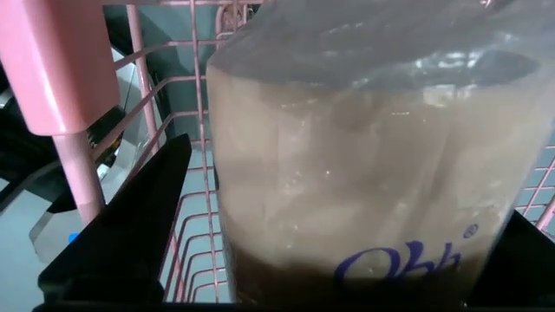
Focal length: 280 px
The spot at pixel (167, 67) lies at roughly 69 cm from the camera.
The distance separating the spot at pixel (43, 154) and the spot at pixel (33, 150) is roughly 2 cm.
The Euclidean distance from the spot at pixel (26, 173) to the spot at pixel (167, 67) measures 38 cm.
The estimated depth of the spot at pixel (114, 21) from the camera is 62 cm.
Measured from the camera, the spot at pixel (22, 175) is 59 cm away.
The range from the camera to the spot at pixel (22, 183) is 58 cm.
